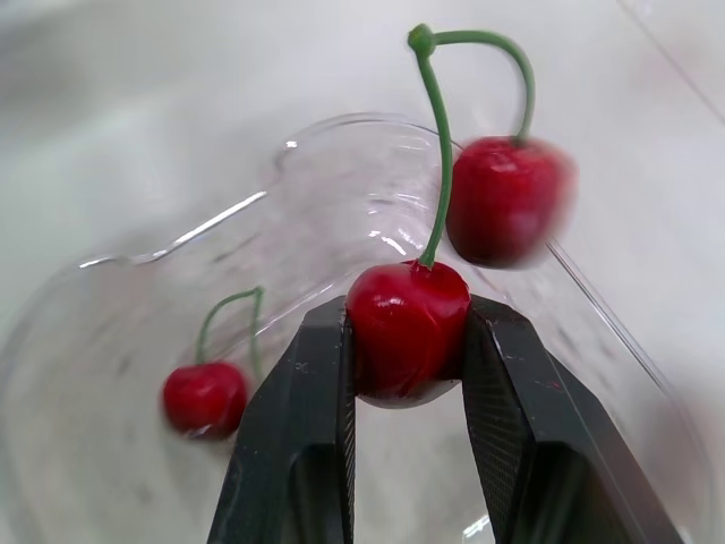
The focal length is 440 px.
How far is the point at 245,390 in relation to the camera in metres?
0.170

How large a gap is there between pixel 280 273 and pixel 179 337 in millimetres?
49

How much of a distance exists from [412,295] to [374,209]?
121 millimetres

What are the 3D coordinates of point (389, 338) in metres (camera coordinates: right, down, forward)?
(0.005, 0.012, 0.080)

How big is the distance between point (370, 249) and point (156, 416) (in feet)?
0.361

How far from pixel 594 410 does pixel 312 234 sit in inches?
5.93

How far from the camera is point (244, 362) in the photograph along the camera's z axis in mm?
181

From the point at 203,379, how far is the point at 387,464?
0.253ft

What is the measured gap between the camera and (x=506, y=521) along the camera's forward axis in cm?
6.5

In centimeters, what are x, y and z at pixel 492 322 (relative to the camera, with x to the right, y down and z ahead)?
(2.3, 0.9, 7.7)

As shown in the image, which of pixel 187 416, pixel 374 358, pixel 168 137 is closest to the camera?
pixel 374 358

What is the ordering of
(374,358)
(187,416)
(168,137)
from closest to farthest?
(374,358), (187,416), (168,137)

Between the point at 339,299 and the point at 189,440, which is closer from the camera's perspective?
the point at 339,299

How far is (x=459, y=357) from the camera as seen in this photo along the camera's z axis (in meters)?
0.085

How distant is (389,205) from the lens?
197 millimetres

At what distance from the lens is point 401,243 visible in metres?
0.191

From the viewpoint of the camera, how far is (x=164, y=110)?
0.704ft

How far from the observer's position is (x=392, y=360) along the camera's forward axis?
0.267 ft

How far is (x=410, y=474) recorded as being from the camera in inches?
6.70

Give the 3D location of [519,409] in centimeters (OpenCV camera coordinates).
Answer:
(2.2, 1.9, 6.0)

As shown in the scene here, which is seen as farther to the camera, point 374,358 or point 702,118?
point 702,118

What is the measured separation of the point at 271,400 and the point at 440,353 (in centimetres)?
3.3
